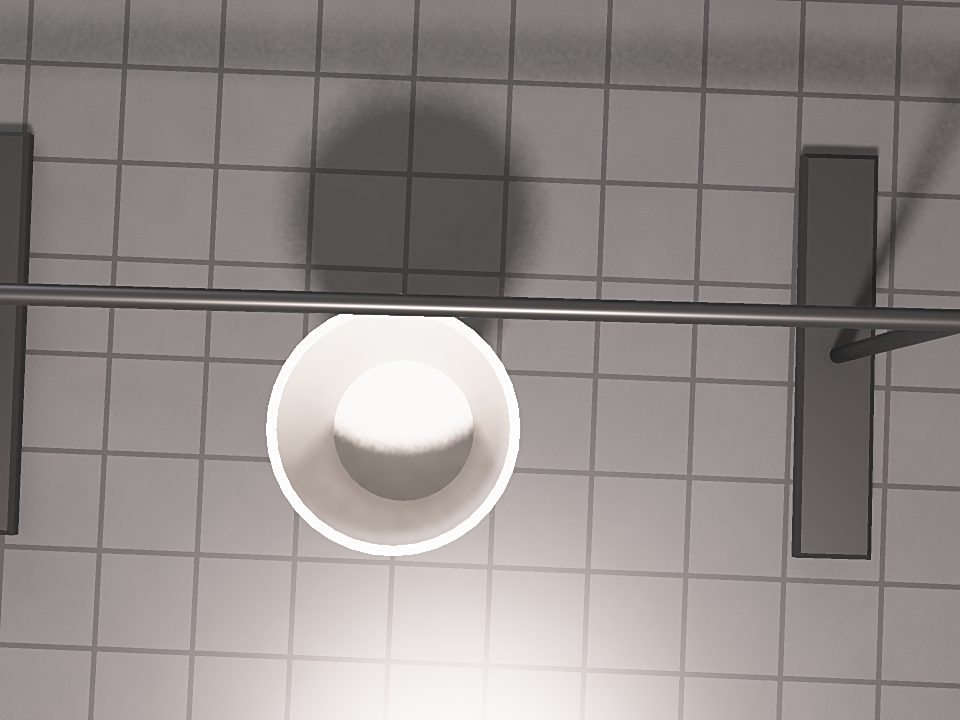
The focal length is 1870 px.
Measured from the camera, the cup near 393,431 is 25.0 inches away.
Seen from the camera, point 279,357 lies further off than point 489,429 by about 5.8 inches.
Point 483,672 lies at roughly 29.2 inches from the camera.
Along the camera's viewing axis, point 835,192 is 29.1 inches out.
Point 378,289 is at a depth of 29.5 inches.
